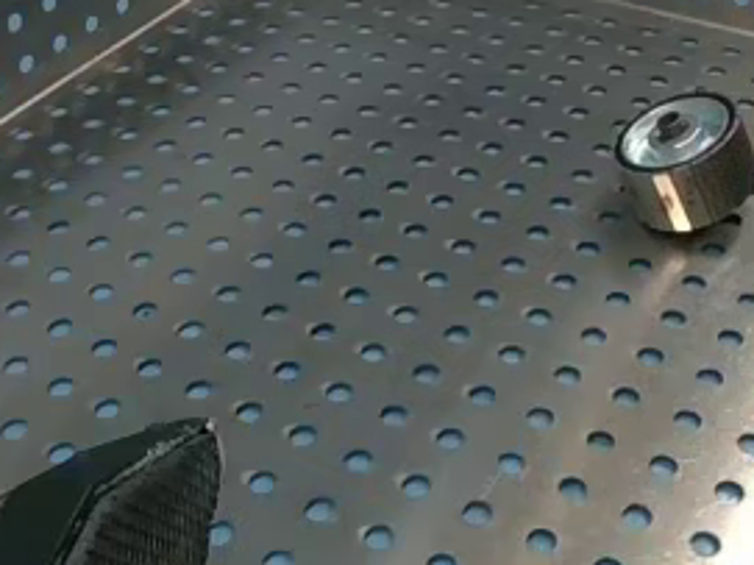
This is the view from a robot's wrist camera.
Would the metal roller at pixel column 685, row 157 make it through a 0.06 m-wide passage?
Yes
